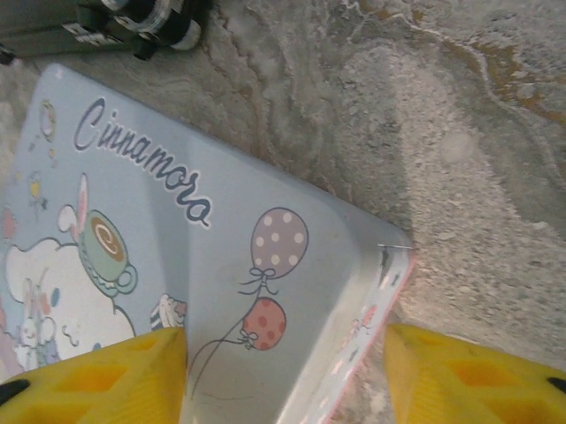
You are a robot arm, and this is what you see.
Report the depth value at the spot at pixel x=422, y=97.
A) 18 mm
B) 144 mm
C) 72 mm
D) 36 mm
B
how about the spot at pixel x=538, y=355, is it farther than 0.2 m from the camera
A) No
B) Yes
A
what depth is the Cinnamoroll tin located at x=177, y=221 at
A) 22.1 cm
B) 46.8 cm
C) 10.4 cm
C
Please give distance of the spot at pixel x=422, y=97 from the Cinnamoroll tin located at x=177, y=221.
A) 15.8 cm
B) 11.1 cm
B
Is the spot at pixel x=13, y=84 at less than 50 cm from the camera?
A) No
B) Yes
B
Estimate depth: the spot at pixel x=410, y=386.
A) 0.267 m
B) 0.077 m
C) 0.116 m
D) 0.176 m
B
